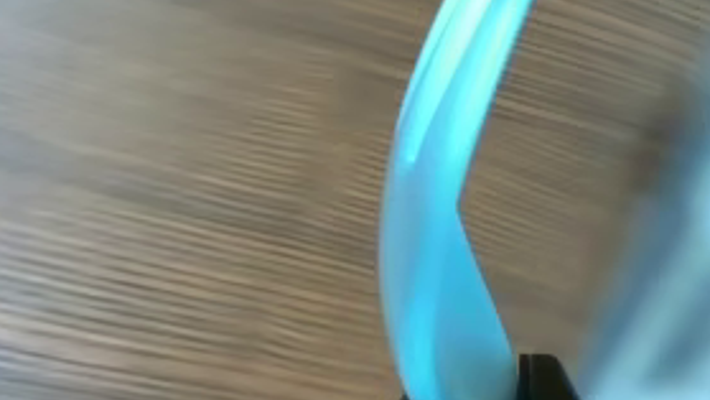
(1) What depth does the camera see pixel 578,82 at? Reply in plain English.
Solution: Approximately 21.9 centimetres.
(2) What depth does the camera see pixel 156,87 at? Reply in plain English.
Solution: Approximately 21.3 centimetres.
(3) What depth does the camera see pixel 278,393 at? Reply in plain English.
Solution: Approximately 23.7 centimetres.
(4) What depth does the camera see pixel 105,205 at? Reply in plain English.
Solution: Approximately 22.0 centimetres.
(5) What depth does the camera see pixel 640,39 at? Reply in plain English.
Solution: Approximately 21.7 centimetres.
(6) What depth does the camera see pixel 426,52 at? Reply in plain English.
Solution: Approximately 21.5 centimetres.
